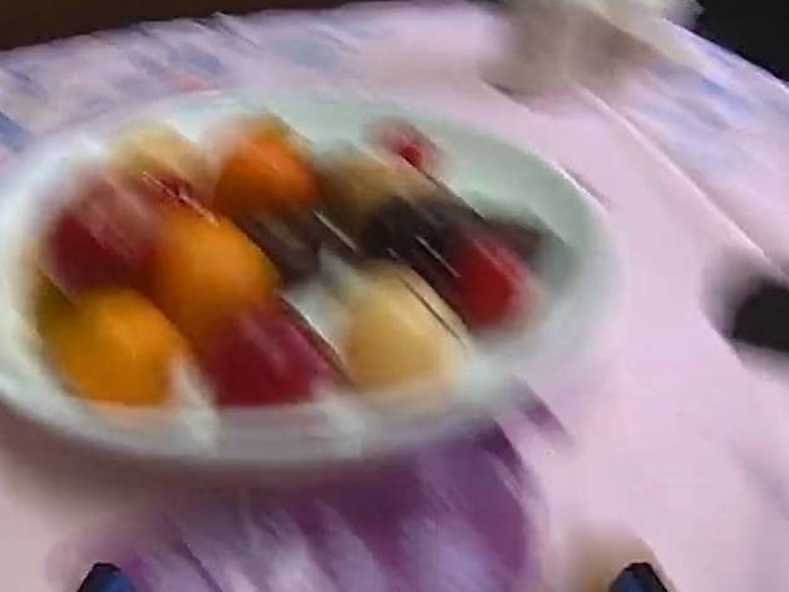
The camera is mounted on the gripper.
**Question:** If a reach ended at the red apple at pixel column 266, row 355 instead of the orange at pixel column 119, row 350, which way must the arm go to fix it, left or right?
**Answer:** Left.

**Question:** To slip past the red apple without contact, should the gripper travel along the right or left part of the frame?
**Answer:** Right.

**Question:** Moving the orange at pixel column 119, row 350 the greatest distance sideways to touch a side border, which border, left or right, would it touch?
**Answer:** Right.

